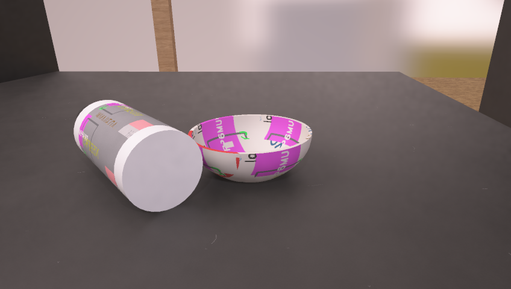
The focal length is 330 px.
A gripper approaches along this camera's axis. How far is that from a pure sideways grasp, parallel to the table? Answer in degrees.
21
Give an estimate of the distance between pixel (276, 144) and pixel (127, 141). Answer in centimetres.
15.2
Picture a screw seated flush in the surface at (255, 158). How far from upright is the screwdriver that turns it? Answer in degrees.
85
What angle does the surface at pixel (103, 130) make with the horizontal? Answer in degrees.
45
